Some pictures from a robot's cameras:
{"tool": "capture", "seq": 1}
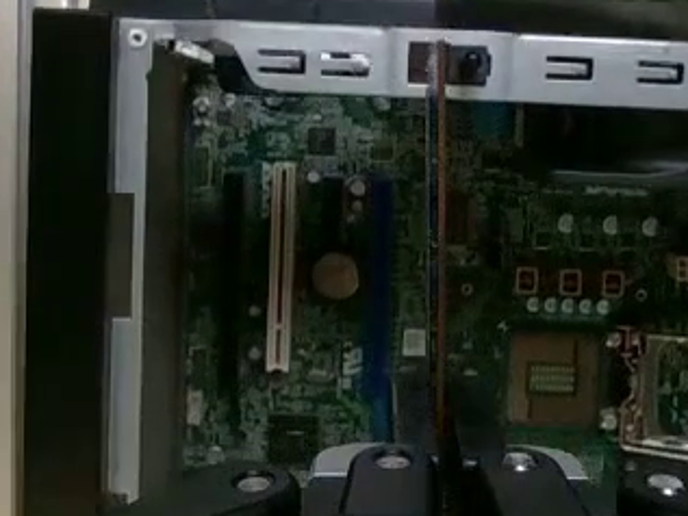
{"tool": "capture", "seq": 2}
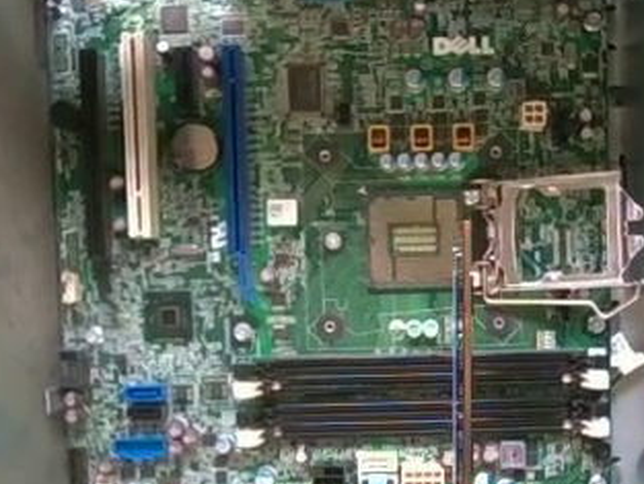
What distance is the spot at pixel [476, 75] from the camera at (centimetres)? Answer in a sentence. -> The camera is separated from the spot at pixel [476, 75] by 35.8 centimeters.
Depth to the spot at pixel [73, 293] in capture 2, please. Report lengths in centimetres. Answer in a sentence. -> The z-distance from the camera to the spot at pixel [73, 293] in capture 2 is 36.8 centimeters.
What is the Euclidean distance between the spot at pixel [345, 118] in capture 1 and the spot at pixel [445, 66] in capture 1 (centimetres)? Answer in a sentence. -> The actual distance between the spot at pixel [345, 118] in capture 1 and the spot at pixel [445, 66] in capture 1 is close to 16.2 centimeters.
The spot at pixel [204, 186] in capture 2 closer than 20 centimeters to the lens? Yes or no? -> no
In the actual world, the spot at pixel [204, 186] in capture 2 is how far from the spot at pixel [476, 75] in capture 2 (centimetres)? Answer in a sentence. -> Measured in 3D, the distance from the spot at pixel [204, 186] in capture 2 to the spot at pixel [476, 75] in capture 2 is 12.8 centimeters.
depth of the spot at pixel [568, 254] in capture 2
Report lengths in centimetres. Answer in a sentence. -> Relative to the camera, the spot at pixel [568, 254] in capture 2 sits at a depth of 35.0 centimeters.
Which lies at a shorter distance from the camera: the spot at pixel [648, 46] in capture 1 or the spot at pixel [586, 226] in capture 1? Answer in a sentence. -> Of the spot at pixel [648, 46] in capture 1 and the spot at pixel [586, 226] in capture 1, the camera is closer to the spot at pixel [648, 46] in capture 1.
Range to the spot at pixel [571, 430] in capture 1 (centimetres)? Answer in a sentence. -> The depth at the spot at pixel [571, 430] in capture 1 is 37.5 centimeters.
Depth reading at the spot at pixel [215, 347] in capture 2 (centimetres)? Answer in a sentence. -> The range from the camera to the spot at pixel [215, 347] in capture 2 is 36.5 centimeters.
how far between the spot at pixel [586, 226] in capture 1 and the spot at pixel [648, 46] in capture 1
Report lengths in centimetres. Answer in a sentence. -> The direct distance between the spot at pixel [586, 226] in capture 1 and the spot at pixel [648, 46] in capture 1 works out to 17.1 centimeters.
